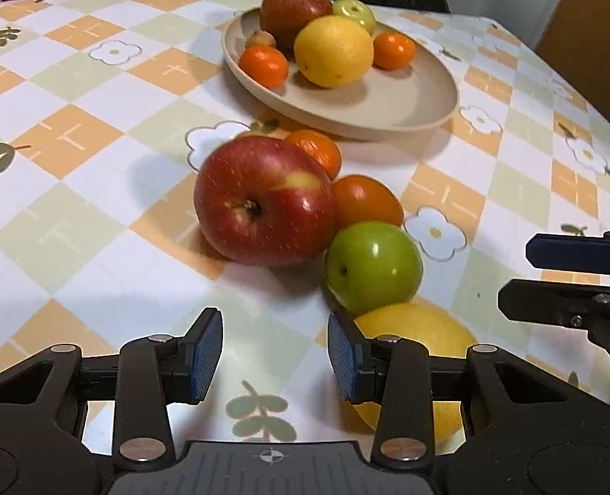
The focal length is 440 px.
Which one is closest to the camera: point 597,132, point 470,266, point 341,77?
point 470,266

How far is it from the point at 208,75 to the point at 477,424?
1.020 feet

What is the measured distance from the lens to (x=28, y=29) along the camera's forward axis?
0.313 meters

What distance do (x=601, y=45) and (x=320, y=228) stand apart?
0.880 m

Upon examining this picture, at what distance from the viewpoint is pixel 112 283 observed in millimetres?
198

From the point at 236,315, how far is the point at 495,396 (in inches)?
5.78

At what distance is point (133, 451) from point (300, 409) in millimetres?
134

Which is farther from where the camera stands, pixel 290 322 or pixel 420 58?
pixel 420 58

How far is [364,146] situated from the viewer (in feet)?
1.003

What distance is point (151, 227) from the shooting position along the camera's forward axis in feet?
0.731

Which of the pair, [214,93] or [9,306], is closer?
[9,306]

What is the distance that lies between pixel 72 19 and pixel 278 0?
0.660 feet

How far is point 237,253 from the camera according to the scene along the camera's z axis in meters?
0.200

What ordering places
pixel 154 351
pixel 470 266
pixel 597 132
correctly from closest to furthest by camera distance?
pixel 154 351 → pixel 470 266 → pixel 597 132

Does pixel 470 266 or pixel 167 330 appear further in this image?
pixel 470 266

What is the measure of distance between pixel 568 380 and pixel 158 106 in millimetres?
321

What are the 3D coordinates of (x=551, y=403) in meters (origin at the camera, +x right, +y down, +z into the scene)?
(0.045, 0.029, 0.068)

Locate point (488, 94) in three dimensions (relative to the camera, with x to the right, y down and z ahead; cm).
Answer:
(19.2, -15.4, 40.9)

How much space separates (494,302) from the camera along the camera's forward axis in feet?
0.809

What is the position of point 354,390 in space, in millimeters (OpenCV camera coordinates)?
(13, 37, 111)

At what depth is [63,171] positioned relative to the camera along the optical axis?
0.229 m

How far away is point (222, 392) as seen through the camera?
0.182 meters

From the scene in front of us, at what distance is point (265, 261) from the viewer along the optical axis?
0.201 meters
